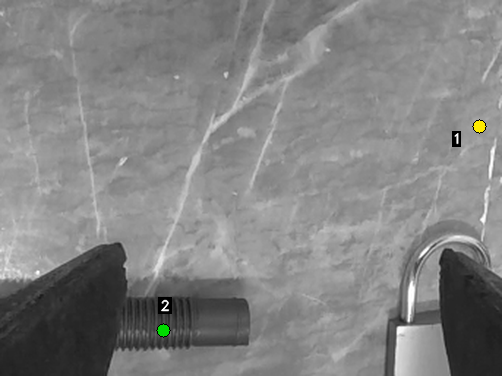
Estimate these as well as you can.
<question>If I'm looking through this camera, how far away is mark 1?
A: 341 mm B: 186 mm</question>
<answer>A</answer>
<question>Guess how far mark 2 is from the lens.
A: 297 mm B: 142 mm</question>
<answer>A</answer>
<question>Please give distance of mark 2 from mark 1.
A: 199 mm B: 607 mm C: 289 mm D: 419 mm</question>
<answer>A</answer>
